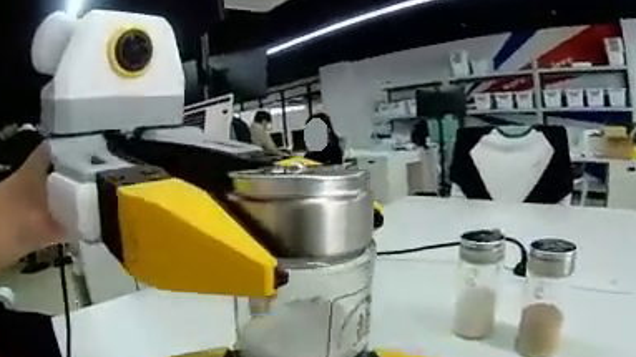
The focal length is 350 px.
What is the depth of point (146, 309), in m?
0.512
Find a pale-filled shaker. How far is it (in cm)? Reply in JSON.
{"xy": [301, 337], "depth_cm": 8.5}
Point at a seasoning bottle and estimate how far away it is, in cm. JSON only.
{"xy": [553, 258], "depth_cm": 26.7}
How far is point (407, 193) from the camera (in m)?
3.794
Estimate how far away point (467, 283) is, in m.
0.348
